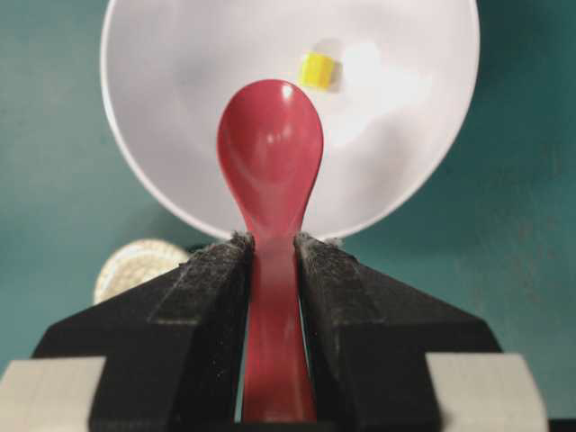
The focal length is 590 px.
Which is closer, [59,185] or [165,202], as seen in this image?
[165,202]

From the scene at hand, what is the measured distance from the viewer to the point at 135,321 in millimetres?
85

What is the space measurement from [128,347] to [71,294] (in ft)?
0.868

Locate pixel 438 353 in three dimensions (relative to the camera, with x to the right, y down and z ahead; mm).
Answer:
(20, 17, 77)

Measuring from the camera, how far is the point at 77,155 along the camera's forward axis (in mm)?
319

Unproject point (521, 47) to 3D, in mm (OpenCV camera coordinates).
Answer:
(112, -84, 276)

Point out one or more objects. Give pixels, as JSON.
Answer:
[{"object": "spoon", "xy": [271, 152]}]

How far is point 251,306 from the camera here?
5.03 inches

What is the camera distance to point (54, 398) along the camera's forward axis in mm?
73

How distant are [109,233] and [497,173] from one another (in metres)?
0.203

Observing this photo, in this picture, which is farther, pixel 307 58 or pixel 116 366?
pixel 307 58

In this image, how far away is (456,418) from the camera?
0.069 meters

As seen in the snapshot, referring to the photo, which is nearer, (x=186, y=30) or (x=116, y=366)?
(x=116, y=366)

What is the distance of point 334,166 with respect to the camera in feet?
0.908

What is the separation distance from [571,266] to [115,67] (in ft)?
0.738

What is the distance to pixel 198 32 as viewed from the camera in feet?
0.890

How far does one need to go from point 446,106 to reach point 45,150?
21.6cm

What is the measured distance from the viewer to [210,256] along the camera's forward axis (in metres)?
0.131
